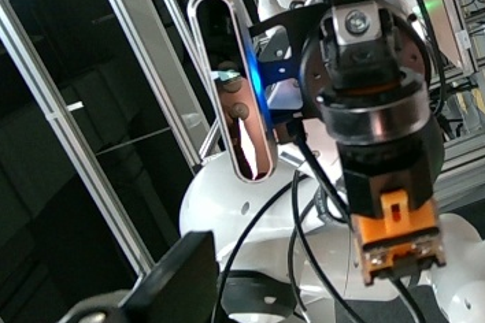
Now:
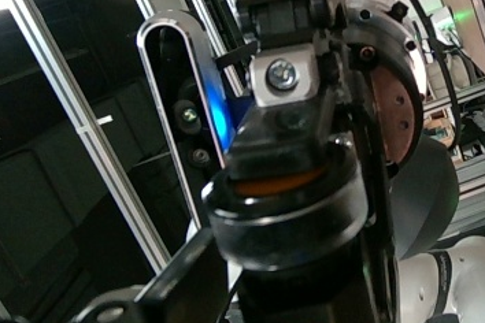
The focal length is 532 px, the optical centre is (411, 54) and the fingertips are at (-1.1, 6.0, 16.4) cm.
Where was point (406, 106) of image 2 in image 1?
[418, 62]
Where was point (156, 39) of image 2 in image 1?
[205, 9]
